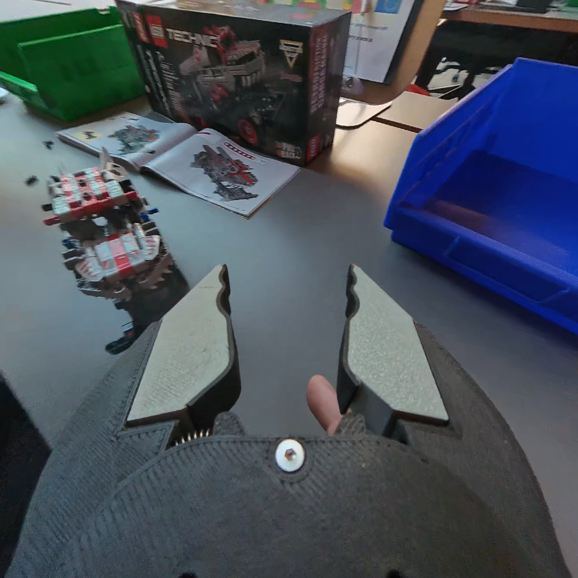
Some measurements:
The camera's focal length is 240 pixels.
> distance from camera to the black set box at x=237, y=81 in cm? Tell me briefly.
About 31.2 cm.
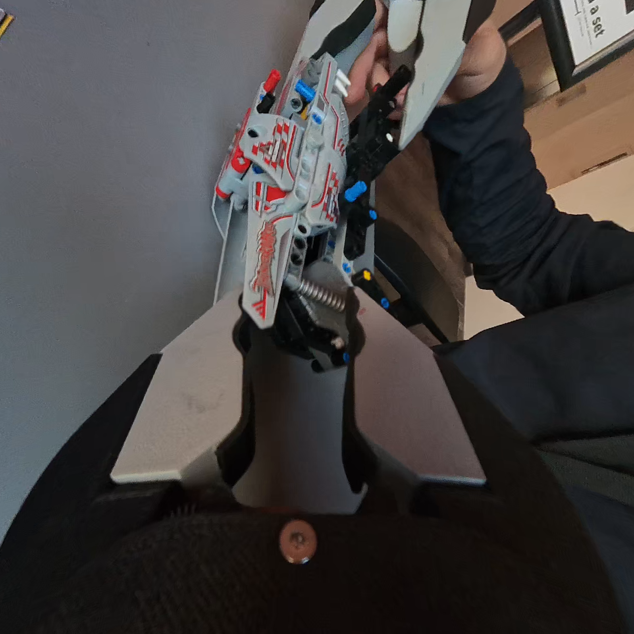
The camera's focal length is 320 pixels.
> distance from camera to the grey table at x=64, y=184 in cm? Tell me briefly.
About 12.0 cm.
